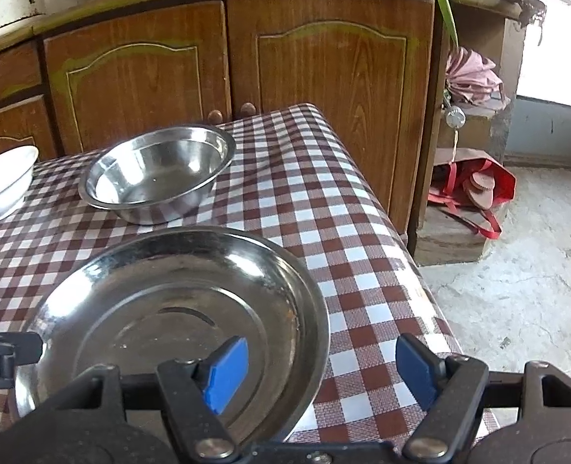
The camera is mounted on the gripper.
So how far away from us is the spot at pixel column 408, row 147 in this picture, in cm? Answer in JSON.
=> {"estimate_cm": 70.7}
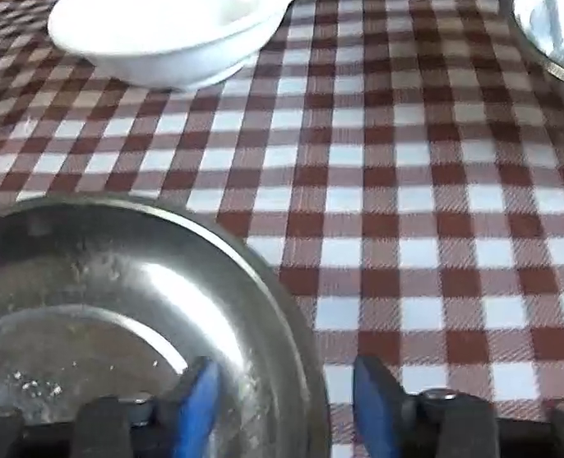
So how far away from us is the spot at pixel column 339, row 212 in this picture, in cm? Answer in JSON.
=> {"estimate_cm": 25.6}
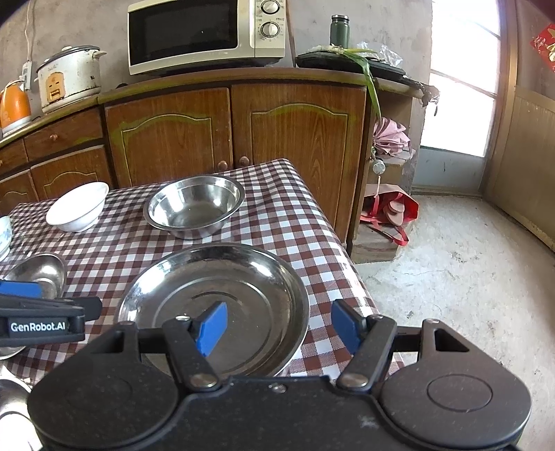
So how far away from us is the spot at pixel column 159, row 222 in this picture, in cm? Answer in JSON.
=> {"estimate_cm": 39.0}
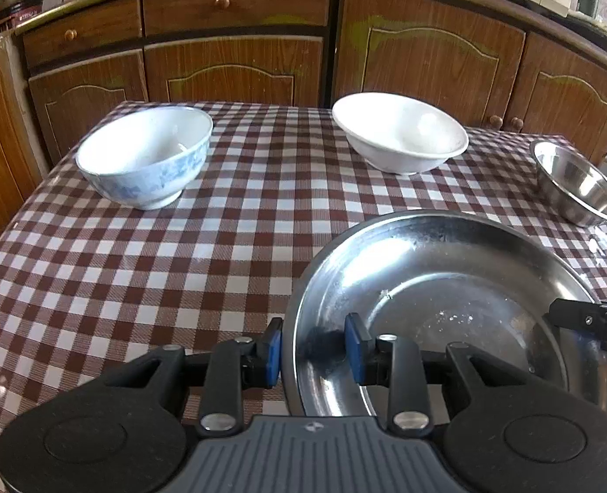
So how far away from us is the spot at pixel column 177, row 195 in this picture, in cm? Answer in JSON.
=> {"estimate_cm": 28.7}
